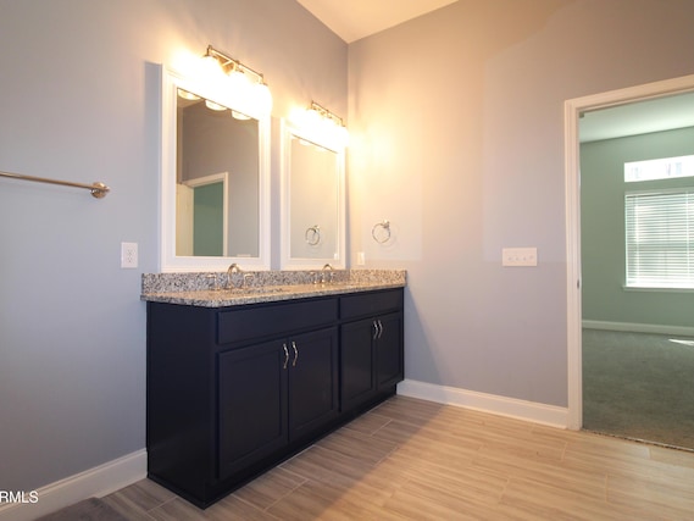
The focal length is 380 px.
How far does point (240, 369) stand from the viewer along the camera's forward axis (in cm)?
164

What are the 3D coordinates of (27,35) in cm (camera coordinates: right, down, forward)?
(-124, -87, 143)

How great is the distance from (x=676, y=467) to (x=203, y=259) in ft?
8.67

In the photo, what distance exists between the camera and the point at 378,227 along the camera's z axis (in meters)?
3.15

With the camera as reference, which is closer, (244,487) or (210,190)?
(244,487)

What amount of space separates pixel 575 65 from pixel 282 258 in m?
2.22

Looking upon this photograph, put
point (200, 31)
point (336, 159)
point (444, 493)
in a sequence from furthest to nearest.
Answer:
point (336, 159) > point (200, 31) > point (444, 493)

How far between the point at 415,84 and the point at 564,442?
2.61 metres

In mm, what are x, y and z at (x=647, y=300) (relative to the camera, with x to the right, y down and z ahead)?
(4346, 585, 5725)

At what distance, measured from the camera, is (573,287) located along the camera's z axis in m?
2.40

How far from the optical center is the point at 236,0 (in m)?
2.29

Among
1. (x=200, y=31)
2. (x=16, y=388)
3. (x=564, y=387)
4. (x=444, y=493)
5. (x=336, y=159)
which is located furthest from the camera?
(x=336, y=159)

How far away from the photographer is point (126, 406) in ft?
5.66

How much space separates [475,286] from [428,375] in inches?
30.1

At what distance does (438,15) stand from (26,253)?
3012 mm

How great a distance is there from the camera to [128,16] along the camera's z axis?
175 centimetres

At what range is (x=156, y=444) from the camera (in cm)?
175

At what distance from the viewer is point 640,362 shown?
3999 mm

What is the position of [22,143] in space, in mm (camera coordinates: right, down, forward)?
(-1251, -451, 1418)

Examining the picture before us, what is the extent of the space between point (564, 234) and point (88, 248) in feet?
8.53

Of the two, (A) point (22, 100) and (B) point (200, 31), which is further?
(B) point (200, 31)

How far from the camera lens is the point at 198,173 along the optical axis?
6.82 feet

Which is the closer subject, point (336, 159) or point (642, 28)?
point (642, 28)
